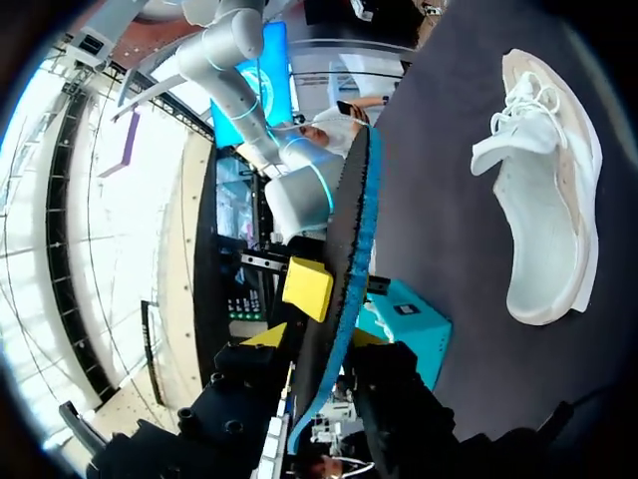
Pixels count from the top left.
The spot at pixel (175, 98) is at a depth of 225 cm.
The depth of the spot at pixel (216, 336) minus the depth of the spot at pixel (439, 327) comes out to 528 cm.
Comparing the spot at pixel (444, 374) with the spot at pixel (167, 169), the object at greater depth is the spot at pixel (167, 169).
